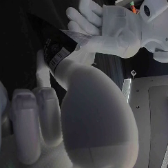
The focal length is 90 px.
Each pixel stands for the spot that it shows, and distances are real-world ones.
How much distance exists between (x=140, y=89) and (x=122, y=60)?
0.872 meters

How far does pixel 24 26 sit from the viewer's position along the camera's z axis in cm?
43.4

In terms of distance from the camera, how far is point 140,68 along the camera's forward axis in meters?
2.552

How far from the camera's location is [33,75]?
0.495m

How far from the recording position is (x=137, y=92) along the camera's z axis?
229.3 centimetres

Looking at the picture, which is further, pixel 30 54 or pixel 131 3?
pixel 131 3

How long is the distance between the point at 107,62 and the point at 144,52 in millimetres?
1515

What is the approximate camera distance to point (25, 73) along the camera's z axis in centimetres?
45.3

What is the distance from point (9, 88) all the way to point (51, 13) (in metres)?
0.554

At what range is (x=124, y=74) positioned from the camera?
2.965 metres

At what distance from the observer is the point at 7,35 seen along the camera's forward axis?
1.146 feet

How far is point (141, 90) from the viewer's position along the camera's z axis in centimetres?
225.1

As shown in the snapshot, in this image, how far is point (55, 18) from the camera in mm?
655

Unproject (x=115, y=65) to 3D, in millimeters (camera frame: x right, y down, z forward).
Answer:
(764, -335, 2146)

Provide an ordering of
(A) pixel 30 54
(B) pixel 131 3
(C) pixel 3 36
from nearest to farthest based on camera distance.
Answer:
(C) pixel 3 36
(A) pixel 30 54
(B) pixel 131 3

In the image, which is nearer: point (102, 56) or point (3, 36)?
point (3, 36)

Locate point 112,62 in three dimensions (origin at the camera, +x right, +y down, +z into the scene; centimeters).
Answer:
(60.9, -35.6, 191.6)

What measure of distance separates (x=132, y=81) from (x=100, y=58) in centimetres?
183.1

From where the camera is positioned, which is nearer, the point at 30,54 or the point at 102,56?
the point at 30,54

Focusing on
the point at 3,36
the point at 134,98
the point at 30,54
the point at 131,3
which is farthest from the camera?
the point at 134,98

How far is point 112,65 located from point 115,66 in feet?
0.983

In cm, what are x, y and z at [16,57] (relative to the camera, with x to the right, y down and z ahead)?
(-36.4, -11.8, 40.1)

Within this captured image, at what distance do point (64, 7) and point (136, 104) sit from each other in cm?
209.6
